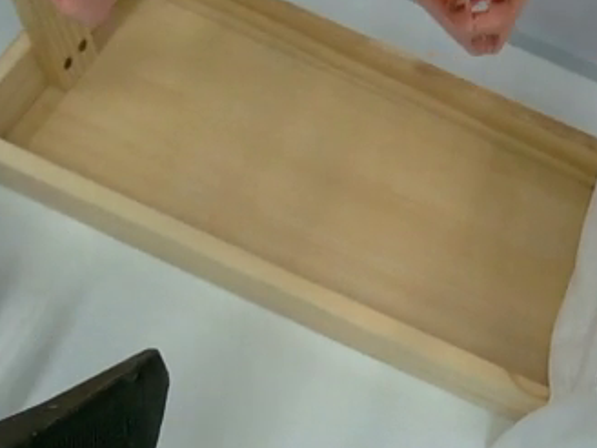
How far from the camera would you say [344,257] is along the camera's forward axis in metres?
0.563

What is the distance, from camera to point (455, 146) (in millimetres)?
612

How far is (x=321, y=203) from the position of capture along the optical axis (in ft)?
1.917

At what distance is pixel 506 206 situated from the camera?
23.09 inches

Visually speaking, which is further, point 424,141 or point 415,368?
point 424,141

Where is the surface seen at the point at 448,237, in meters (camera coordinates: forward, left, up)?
(0.572, -0.123, -0.011)

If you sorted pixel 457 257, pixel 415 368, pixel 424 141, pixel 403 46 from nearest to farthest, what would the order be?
pixel 415 368
pixel 457 257
pixel 424 141
pixel 403 46

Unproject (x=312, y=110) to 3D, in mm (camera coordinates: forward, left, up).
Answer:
(624, -14, 97)

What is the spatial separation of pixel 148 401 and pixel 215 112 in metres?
0.497

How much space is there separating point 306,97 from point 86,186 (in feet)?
0.664

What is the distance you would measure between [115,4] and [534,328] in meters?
0.458

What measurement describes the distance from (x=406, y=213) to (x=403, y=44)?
18.2cm

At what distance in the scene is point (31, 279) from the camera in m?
0.553

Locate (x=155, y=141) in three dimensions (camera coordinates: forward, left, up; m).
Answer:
(0.606, 0.113, 0.066)

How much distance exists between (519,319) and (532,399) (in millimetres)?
90

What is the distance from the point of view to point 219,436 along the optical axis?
1.649 ft

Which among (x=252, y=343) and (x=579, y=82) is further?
(x=579, y=82)

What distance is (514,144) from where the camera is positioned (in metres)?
0.601

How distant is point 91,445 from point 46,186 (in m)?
0.454

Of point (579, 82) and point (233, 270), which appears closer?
point (233, 270)

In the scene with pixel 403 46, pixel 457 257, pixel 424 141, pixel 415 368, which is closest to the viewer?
pixel 415 368

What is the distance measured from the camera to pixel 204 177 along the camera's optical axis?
0.592 metres

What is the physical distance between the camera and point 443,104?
1.993ft
